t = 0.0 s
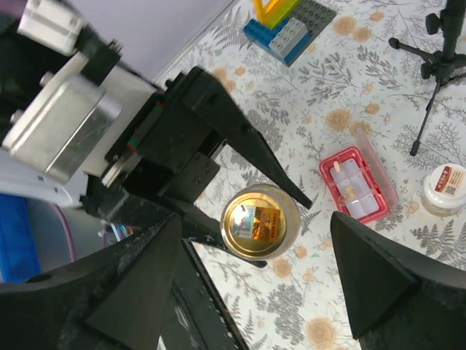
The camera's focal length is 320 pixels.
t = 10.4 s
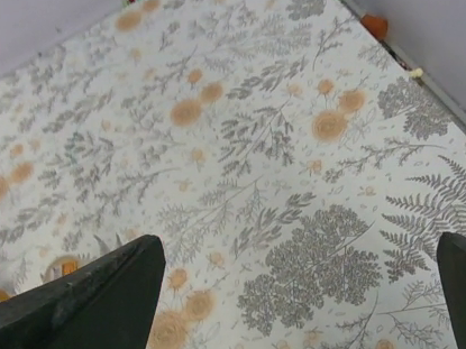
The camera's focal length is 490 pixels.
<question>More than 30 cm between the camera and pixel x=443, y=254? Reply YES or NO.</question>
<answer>NO</answer>
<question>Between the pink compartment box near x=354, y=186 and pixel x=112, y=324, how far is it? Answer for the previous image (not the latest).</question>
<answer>Approximately 43.6 cm.</answer>
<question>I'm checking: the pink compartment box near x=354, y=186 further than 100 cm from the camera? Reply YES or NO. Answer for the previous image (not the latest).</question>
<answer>NO</answer>
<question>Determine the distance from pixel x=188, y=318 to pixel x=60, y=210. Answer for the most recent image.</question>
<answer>Around 22.0 cm.</answer>
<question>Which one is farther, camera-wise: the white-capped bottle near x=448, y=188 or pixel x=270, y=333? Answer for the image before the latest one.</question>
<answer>Pixel x=270, y=333 sits farther back.</answer>
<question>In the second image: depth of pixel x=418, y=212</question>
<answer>46.6 cm from the camera.</answer>
